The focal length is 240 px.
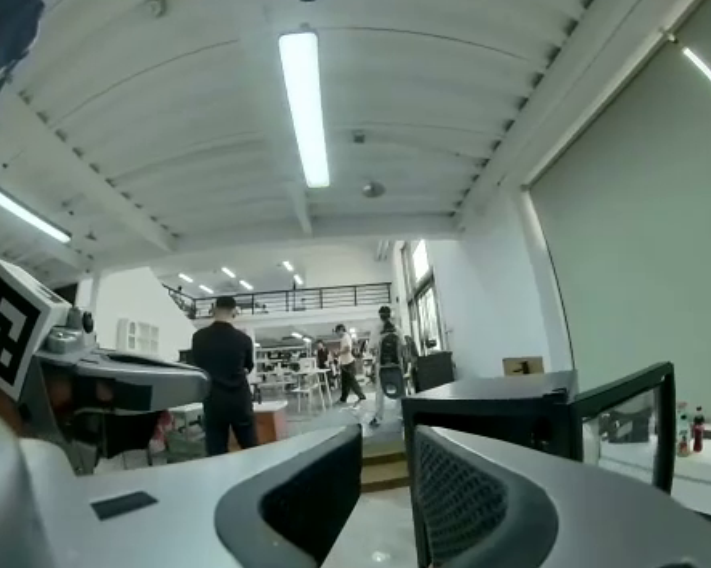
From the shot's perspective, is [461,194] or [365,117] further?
[461,194]

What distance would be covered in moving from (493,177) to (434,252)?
6.897 ft

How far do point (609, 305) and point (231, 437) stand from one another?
3471mm

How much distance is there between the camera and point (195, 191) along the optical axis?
2.275m

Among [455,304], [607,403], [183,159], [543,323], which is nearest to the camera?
[607,403]

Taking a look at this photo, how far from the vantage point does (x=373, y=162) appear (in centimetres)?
215.6

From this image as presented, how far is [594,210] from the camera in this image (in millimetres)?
1213

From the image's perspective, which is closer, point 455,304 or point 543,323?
point 543,323

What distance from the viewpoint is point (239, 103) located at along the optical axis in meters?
1.489

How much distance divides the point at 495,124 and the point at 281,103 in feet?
5.486

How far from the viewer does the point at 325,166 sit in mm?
1741

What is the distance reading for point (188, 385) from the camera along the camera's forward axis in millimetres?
162

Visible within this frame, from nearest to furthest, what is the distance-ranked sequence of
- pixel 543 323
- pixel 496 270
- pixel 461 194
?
pixel 543 323, pixel 496 270, pixel 461 194

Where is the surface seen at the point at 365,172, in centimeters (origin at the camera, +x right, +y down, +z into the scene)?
(7.5, -108.5, 227.8)

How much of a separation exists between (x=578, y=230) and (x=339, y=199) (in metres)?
2.305

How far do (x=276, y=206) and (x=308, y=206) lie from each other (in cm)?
36.2

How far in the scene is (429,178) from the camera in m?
2.365

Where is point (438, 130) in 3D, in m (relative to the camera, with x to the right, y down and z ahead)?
(0.653, -1.295, 1.788)

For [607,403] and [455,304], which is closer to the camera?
[607,403]

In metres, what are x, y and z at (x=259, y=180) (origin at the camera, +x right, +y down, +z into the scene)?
(-0.954, -1.019, 2.285)

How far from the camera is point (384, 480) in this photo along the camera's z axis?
166.4 cm

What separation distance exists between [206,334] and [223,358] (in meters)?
0.242

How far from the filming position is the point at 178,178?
2.063m
